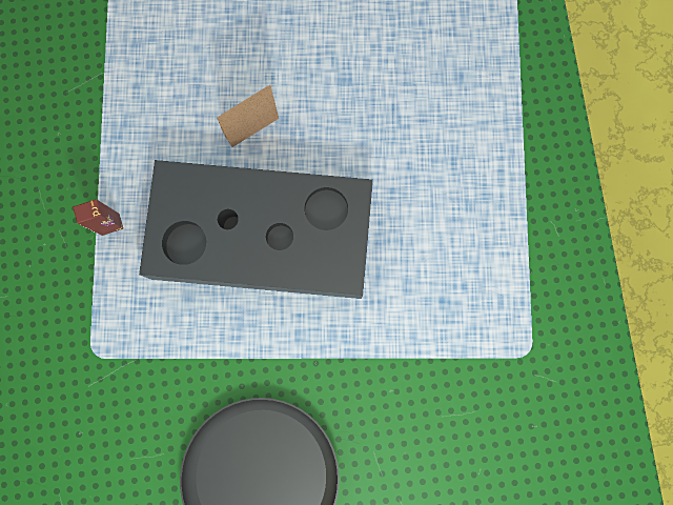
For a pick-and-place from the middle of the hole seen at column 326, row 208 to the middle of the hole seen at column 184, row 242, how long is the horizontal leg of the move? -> 12.7 centimetres
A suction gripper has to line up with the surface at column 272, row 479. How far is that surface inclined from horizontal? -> 0 degrees
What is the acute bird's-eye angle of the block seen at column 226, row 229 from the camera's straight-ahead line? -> 84 degrees
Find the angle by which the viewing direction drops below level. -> 82 degrees
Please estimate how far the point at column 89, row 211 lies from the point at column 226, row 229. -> 11.4 centimetres
